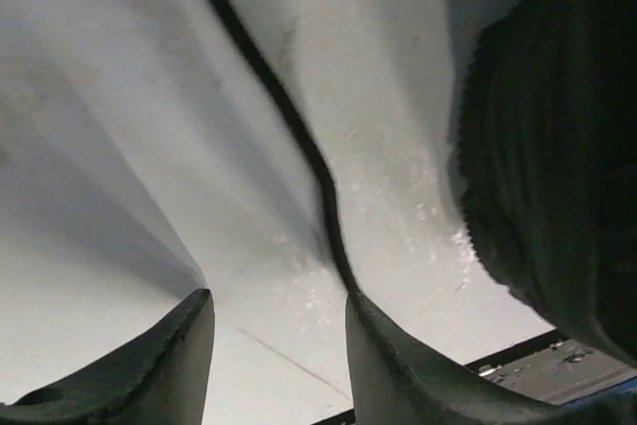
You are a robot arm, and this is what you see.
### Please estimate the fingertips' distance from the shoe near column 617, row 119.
9.8cm

